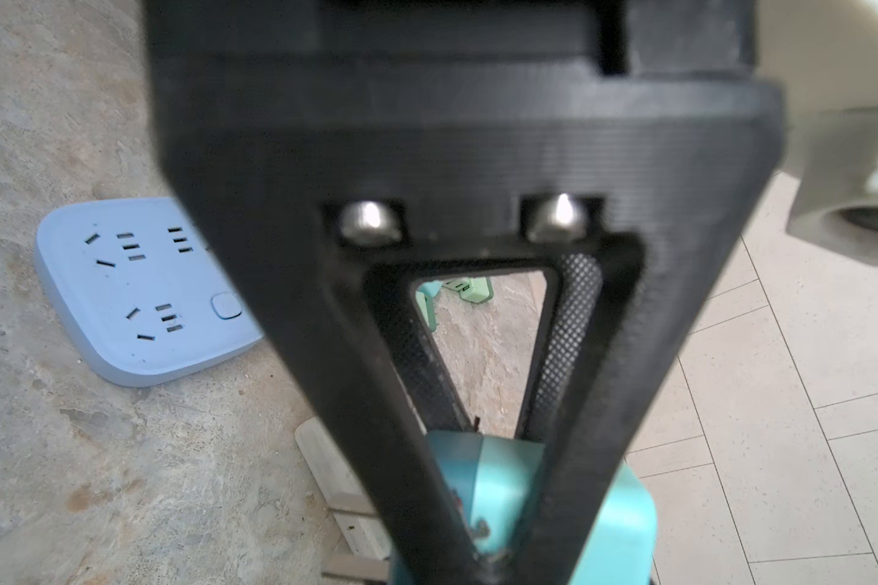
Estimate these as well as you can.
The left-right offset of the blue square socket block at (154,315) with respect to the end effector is 20 cm left.
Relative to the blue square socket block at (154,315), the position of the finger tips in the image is lower.
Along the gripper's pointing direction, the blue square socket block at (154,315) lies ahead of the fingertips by 15 cm.
